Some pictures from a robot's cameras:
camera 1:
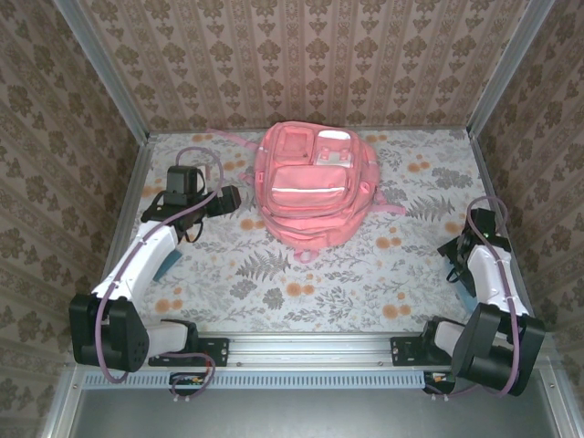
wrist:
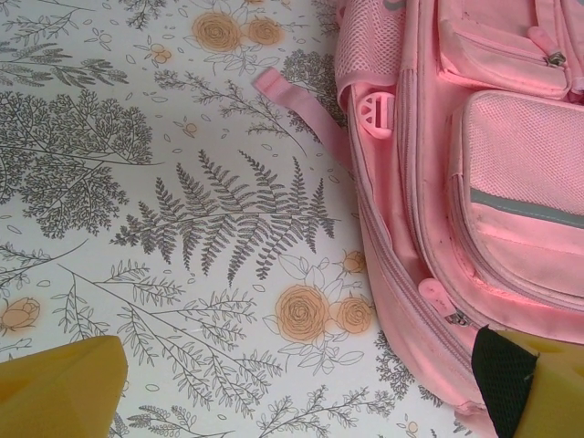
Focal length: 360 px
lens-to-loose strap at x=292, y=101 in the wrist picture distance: 12 inches
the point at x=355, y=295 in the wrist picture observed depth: 11 inches
